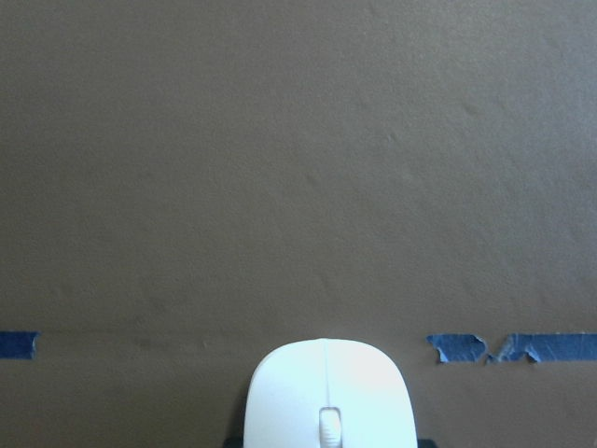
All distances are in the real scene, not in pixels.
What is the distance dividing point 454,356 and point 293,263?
6.7 centimetres

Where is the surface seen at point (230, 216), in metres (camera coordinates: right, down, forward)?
(-0.025, -0.004, 0.161)

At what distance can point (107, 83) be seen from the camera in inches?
6.49

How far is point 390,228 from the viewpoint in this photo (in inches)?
6.35

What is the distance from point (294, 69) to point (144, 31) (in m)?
0.060

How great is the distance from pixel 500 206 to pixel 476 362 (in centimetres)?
5.8

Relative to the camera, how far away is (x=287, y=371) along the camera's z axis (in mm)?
132

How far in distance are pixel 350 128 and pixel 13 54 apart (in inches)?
5.20

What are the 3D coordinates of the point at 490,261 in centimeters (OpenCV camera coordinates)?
(7.1, 1.3, 16.1)

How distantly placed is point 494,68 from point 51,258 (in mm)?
182

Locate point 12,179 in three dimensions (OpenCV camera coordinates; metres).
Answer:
(-0.107, -0.017, 0.161)

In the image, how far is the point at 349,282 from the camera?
0.523ft

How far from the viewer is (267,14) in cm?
16.8

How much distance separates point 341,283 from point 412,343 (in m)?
0.033

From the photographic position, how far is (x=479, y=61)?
0.550 feet

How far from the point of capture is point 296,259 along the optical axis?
160 millimetres

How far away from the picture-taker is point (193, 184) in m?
0.162

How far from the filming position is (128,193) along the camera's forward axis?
0.161 metres
